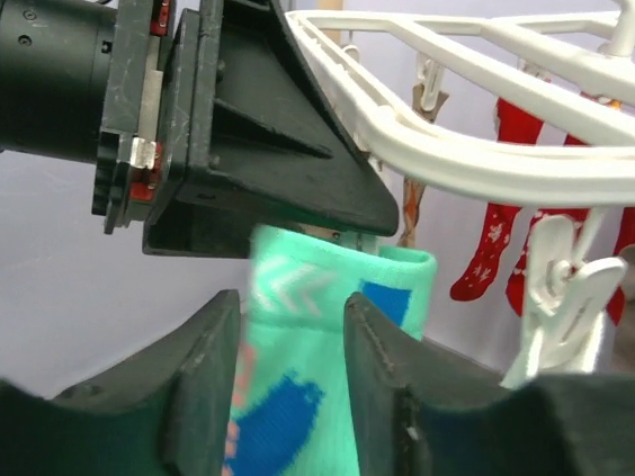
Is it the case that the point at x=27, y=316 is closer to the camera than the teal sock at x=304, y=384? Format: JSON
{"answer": false}
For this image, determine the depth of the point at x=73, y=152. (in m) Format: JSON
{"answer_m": 0.164}
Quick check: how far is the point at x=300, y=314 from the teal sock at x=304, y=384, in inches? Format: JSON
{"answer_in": 1.0}
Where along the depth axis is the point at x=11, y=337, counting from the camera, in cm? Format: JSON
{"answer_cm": 60.7}
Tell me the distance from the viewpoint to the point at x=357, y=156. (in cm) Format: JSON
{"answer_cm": 17.0}
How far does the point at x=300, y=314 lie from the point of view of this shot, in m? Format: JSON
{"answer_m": 0.161}
